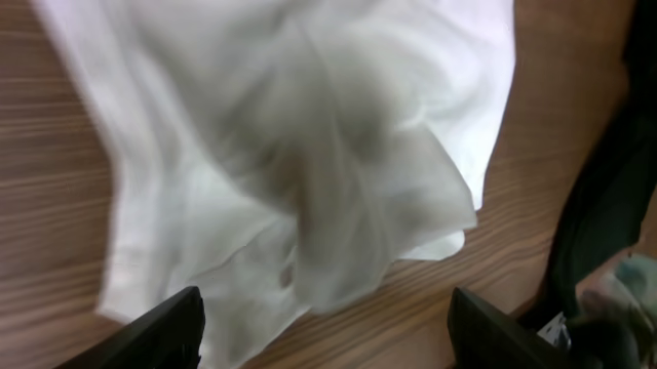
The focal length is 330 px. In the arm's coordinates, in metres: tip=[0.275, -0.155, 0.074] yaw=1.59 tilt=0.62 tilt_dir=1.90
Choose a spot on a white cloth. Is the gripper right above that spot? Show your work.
White cloth: pixel (298, 116)
Where the gripper would land: (226, 211)
Gap right in the image ≈ 0.032 m
Gap up in the image ≈ 0.046 m
Image right, in the arm's axes = (cos(yaw), sin(yaw)) = (cos(1.59), sin(1.59)) = (-0.019, 1.000)
Image up, in the arm's axes = (-sin(yaw), cos(yaw)) = (-1.000, -0.019)
Move = gap right × image right + gap up × image up = 0.032 × (-0.019, 1.000) + 0.046 × (-1.000, -0.019) = (-0.047, 0.031) m
New position = tip + move = (0.275, -0.155) + (-0.047, 0.031) = (0.228, -0.124) m
Distance to move = √((-0.047)² + 0.031²) = 0.056 m
Lined up (within 0.02 m)? 0.056 ≥ 0.02, so no
